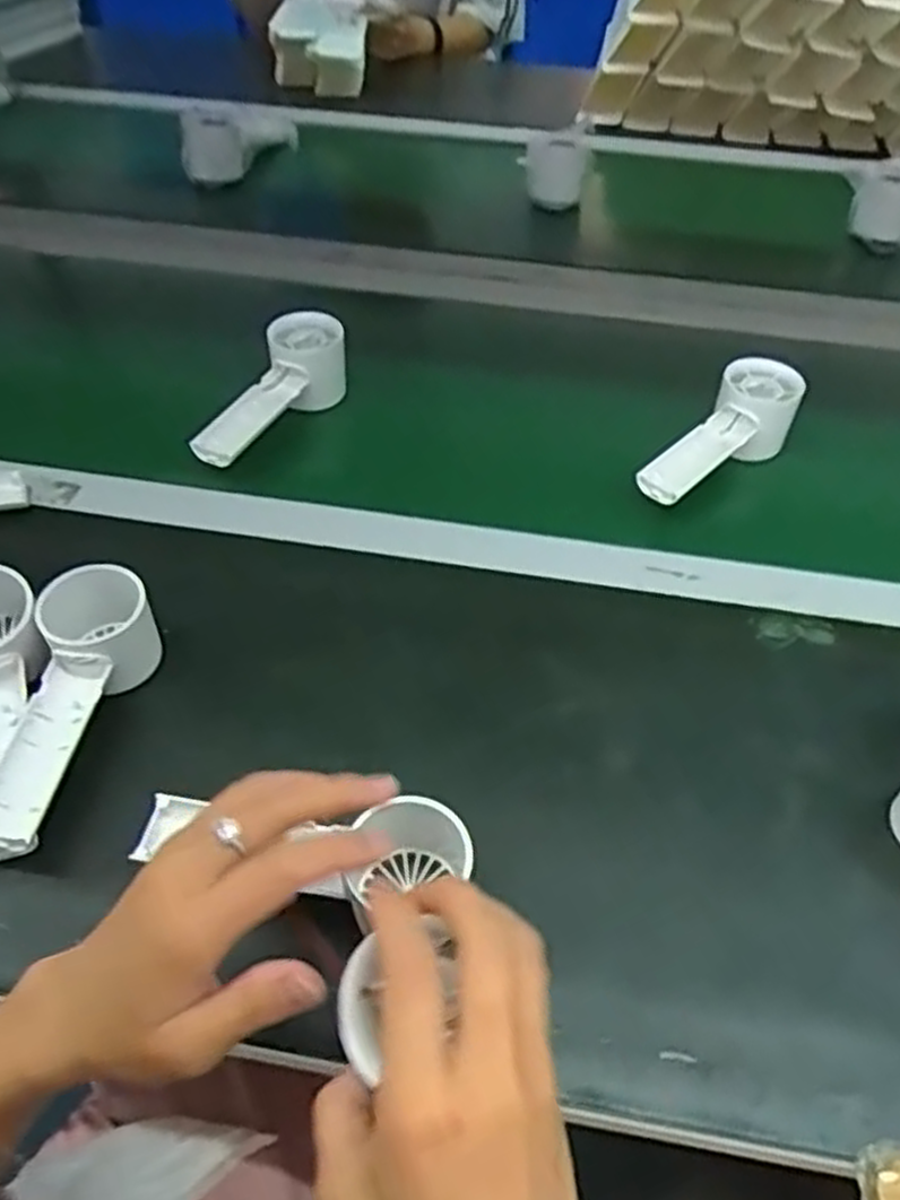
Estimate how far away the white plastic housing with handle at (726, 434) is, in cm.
62.4
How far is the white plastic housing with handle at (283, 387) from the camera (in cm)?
63.6
